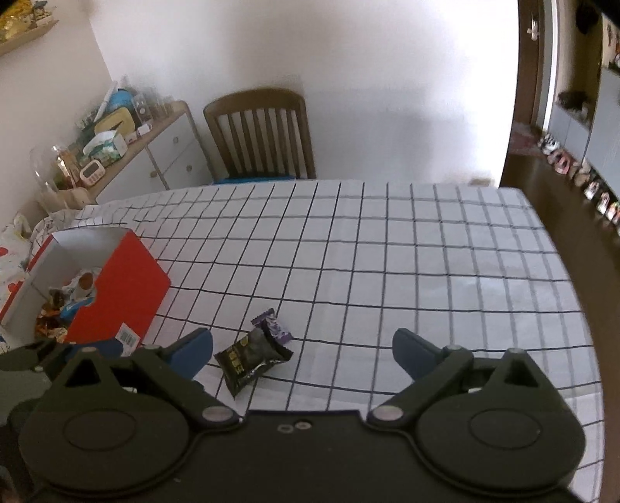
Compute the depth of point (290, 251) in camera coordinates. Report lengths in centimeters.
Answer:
Around 37.3 cm.
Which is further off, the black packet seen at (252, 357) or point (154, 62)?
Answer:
Point (154, 62) sits farther back.
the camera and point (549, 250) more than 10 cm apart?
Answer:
Yes
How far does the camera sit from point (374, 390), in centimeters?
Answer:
That's 24.1 cm.
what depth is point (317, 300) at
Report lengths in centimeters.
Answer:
It's roughly 31.9 cm from the lens.
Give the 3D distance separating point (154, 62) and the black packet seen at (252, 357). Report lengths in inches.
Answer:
approx 47.2 in
